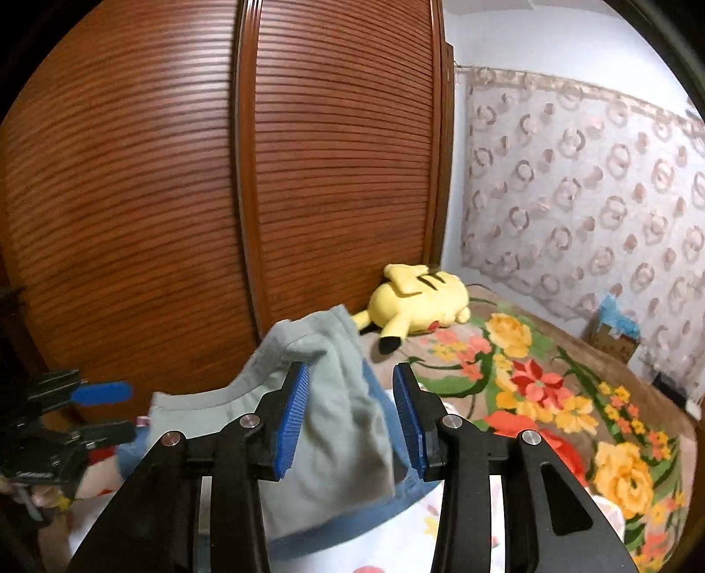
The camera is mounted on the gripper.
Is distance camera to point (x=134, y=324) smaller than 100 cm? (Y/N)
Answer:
Y
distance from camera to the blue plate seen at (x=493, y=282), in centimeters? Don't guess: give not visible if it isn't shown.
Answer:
not visible
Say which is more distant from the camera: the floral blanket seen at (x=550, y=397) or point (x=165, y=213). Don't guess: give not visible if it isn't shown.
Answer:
Between the floral blanket seen at (x=550, y=397) and point (x=165, y=213), the object deeper in the scene is the floral blanket seen at (x=550, y=397).
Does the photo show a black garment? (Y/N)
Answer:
N
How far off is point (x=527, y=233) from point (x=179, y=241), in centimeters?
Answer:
distance from point (x=179, y=241) to point (x=527, y=233) is roughly 183.2 cm
